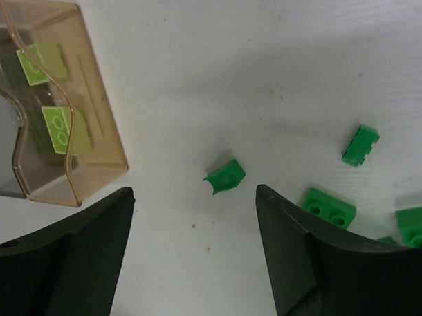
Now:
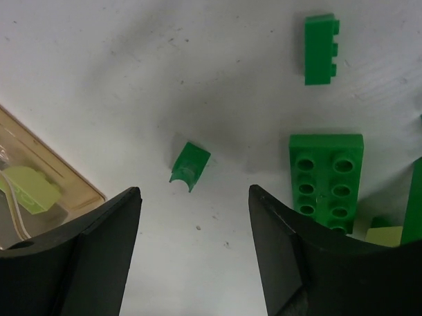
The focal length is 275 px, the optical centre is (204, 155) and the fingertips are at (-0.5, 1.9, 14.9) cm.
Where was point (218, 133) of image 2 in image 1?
[261, 164]
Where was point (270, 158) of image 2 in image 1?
[288, 197]
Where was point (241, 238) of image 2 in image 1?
[223, 248]
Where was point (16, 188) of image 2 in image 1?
[60, 125]
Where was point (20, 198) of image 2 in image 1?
[55, 134]
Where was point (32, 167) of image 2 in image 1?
[83, 115]
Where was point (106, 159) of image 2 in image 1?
[155, 140]
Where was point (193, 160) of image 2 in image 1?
[236, 174]
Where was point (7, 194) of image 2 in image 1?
[48, 127]
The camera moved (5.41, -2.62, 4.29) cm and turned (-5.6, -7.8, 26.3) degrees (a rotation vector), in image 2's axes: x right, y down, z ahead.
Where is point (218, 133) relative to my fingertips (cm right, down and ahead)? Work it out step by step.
Match in image 1: (261, 164)
Lens distortion: small
Without the rotation = (261, 164) rotated by (5.6, 7.8, -26.3) degrees = (292, 102)
Disparity in x = 292 - 218 = 74 px
Pixels from centre = 292 - 204 = 88 px
Depth = (focal length · move right - pixels from centre · move ahead) / disparity = (275 · 5.41 - 88 · 4.29) / 74 = (1487.75 - 377.52) / 74 = 1110.23 / 74 = 15.0 cm
Right of the camera = (x - centre x) · depth / focal length = (218 - 204) · 15.0 / 275 = 0.8 cm
Down from the camera = (y - centre y) · depth / focal length = (133 - 155) · 15.0 / 275 = -1.2 cm
From the fingertips = (right, down, depth) - fingertips = (0.8, -1.2, 15.0) - (-0.5, 1.9, 14.9) = (1.3, -3.1, 0.1) cm
If I closed now, would that point be between the fingertips? no
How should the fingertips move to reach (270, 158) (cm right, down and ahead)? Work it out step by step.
Match in image 1: (288, 197)
Lens distortion: small
Without the rotation = (288, 197) rotated by (5.6, 7.8, -26.3) degrees = (334, 120)
Disparity in x = 334 - 270 = 64 px
Pixels from centre = 334 - 204 = 130 px
Depth = (focal length · move right - pixels from centre · move ahead) / disparity = (275 · 5.41 - 130 · 4.29) / 64 = (1487.75 - 557.7) / 64 = 930.05 / 64 = 14.5 cm
Right of the camera = (x - centre x) · depth / focal length = (270 - 204) · 14.5 / 275 = 3.5 cm
Down from the camera = (y - centre y) · depth / focal length = (158 - 155) · 14.5 / 275 = 0.2 cm
From the fingertips = (right, down, depth) - fingertips = (3.5, 0.2, 14.5) - (-0.5, 1.9, 14.9) = (4.0, -1.7, -0.4) cm
If I closed now, would that point be between the fingertips? maybe
